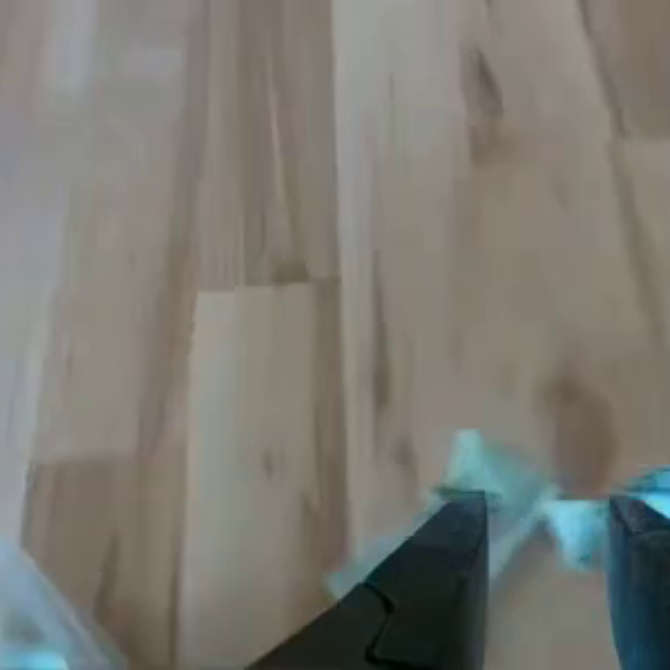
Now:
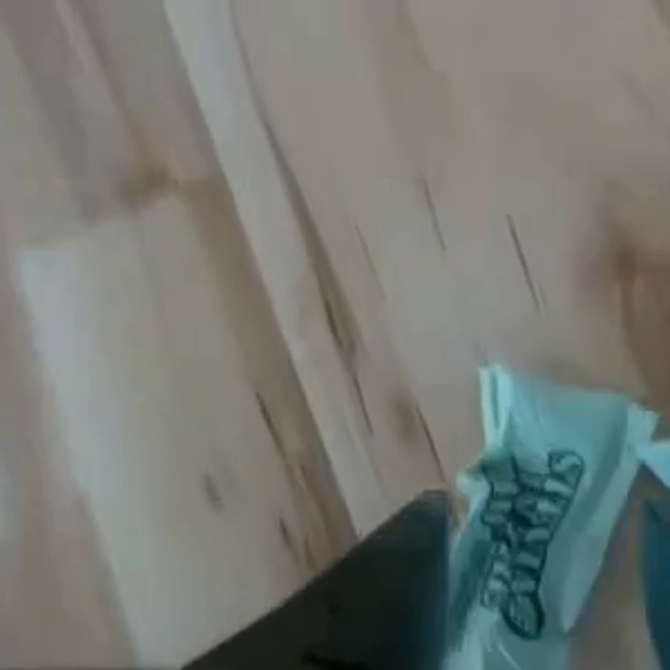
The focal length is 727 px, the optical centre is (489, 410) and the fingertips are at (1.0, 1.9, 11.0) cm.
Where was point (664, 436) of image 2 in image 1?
[562, 498]
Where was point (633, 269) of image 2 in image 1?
[570, 400]
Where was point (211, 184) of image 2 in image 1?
[330, 282]
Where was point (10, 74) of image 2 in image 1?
[234, 193]
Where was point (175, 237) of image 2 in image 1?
[298, 308]
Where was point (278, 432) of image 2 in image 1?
[320, 438]
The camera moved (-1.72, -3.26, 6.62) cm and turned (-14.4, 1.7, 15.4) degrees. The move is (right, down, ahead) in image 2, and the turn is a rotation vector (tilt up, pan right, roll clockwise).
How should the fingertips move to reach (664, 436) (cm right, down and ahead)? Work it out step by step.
In image 1: (562, 498)
Lens distortion: small
With the camera's turn undone = (562, 498) rotated by (14.4, -1.7, -15.4) degrees = (537, 297)
Parallax in y = 297 - 436 = -139 px
Pixels from centre = 297 - 410 = -113 px
Depth = (focal length * move down - pixels from centre * move ahead) / parallax = (727 * (-3.26) - (-113) * 6.62) / (-139) = (-2370.02 - (-748.06)) / (-139) = -1621.96 / (-139) = 11.7 cm
Right of the camera = (x - centre x) * depth / focal length = (664 - 489) * 11.7 / 727 = 2.8 cm
Down from the camera = (y - centre y) * depth / focal length = (436 - 410) * 11.7 / 727 = 0.4 cm
Offset = (right, down, depth) - fingertips = (2.8, 0.4, 11.7) - (1.0, 1.9, 11.0) = (1.8, -1.5, 0.7) cm
Between the fingers? maybe
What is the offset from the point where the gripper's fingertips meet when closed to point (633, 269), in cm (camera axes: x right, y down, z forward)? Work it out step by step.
In image 1: (570, 400)
Lens distortion: small
With the camera's turn undone = (570, 400) rotated by (14.4, -1.7, -15.4) degrees = (520, 196)
Parallax in x = 520 - 633 = -113 px
Pixels from centre = 520 - 489 = 31 px
Depth = (focal length * move right - pixels from centre * move ahead) / parallax = (727 * (-1.72) - 31 * 6.62) / (-113) = (-1250.44 - 205.22) / (-113) = -1455.66 / (-113) = 12.9 cm
Right of the camera = (x - centre x) * depth / focal length = (633 - 489) * 12.9 / 727 = 2.6 cm
Down from the camera = (y - centre y) * depth / focal length = (269 - 410) * 12.9 / 727 = -2.5 cm
Offset = (right, down, depth) - fingertips = (2.6, -2.5, 12.9) - (1.0, 1.9, 11.0) = (1.6, -4.4, 1.9) cm
Between the fingers? no
